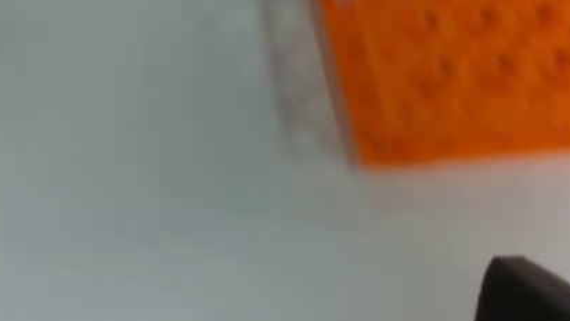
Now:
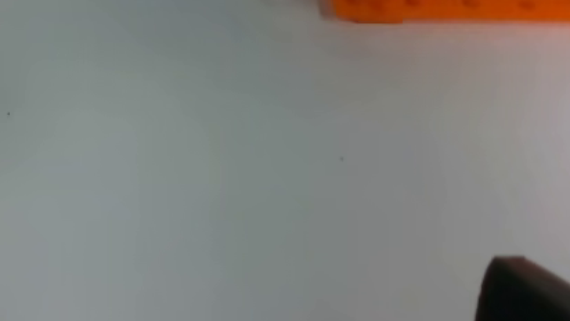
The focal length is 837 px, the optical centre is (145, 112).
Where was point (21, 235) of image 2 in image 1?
out of view
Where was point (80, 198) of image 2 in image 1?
out of view
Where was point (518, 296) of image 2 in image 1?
on the gripper
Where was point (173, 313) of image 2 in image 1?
out of view
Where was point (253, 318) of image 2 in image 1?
out of view
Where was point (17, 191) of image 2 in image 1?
out of view
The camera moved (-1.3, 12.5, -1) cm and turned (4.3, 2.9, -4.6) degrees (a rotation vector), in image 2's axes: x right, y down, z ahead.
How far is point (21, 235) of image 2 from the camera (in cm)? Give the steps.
Match in image 1: out of view, so can't triangulate
Estimated depth ≈ 34.5 cm
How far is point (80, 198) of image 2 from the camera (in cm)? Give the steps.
Match in image 1: out of view, so can't triangulate
Estimated depth ≈ 35.9 cm
